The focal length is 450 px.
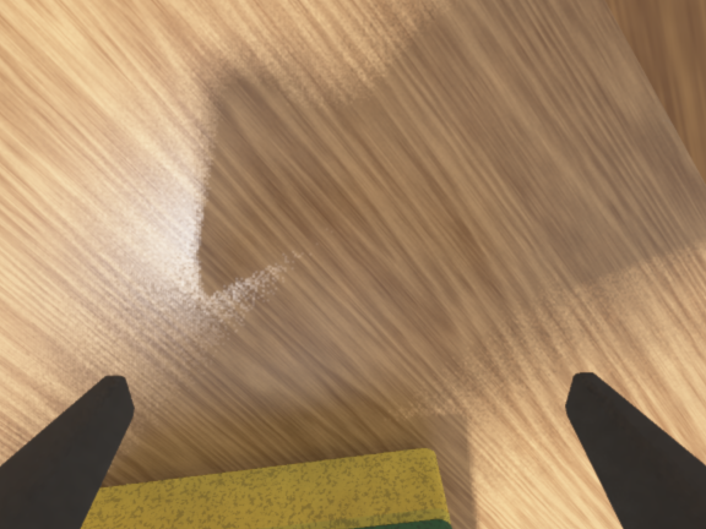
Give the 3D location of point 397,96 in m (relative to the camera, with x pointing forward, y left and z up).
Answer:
(0.094, -0.009, 0.035)

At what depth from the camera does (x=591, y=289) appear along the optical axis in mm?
114

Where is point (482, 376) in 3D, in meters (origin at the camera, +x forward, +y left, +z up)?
(0.124, -0.035, -0.030)

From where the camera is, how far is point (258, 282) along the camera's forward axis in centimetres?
11.2

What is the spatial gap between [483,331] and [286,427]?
6.2 centimetres

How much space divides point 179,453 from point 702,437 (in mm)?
152

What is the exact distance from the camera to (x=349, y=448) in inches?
5.29

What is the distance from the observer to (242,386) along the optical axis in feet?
0.41

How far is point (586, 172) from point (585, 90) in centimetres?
1.8

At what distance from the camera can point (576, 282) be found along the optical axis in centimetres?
11.3

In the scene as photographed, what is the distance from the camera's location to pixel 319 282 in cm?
11.2

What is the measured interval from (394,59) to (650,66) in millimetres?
53

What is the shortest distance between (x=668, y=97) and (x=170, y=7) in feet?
0.34

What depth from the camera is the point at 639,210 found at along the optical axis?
4.15 inches

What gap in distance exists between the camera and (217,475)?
0.13m

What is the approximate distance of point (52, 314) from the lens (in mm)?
115

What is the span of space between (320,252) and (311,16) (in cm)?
5.1

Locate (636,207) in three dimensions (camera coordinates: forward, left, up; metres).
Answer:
(0.105, -0.065, 0.013)
